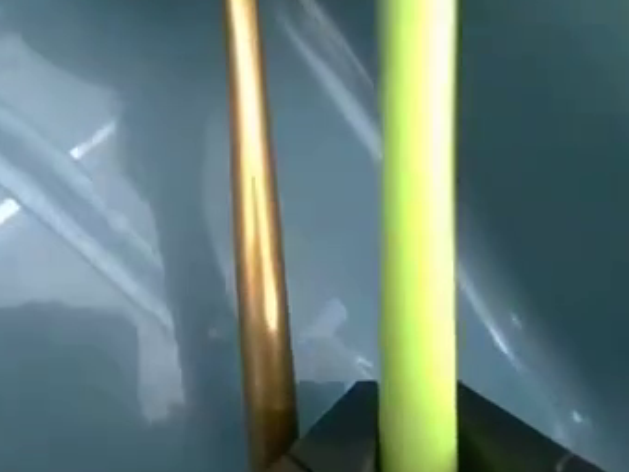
Which direction of camera yaw, left or right, would bring the green handle seen at (417, 243) closer to the middle of the image?
right
If someone accidentally deleted half the image and the green handle seen at (417, 243) vanished, which half went, right or left?
right
